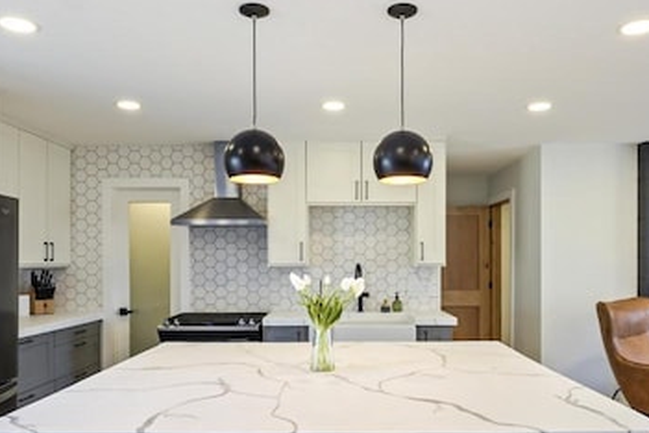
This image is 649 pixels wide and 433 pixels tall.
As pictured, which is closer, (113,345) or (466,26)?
(466,26)

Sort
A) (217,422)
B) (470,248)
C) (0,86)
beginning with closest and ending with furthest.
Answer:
(217,422) < (0,86) < (470,248)

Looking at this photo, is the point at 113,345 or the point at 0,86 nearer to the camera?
the point at 0,86

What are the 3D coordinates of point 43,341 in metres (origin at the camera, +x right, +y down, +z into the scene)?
(-1.96, 0.89, 4.10)

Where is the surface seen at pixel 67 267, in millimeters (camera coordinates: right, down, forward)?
(-2272, 468, 5244)

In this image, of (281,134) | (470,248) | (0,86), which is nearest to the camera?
(0,86)

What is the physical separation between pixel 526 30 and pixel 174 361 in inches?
84.7

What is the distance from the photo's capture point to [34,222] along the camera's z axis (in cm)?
470

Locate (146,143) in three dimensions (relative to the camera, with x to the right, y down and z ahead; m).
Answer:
(-1.53, -0.61, 5.20)

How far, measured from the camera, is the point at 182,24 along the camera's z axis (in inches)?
105

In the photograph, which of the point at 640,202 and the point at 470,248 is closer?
the point at 640,202

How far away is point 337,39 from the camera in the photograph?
2.78 m

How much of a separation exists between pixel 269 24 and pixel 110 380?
1.61 meters

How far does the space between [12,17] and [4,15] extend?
1.1 inches

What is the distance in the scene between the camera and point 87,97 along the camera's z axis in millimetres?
3773

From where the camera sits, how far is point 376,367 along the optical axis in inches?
94.2

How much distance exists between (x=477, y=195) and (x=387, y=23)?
492cm

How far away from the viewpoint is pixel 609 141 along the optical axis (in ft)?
16.7

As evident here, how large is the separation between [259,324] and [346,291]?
2.39 m

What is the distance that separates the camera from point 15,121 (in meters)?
4.41

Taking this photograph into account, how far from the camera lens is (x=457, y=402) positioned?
1749mm

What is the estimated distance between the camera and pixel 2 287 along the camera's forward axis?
3203mm

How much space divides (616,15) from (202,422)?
2312 mm
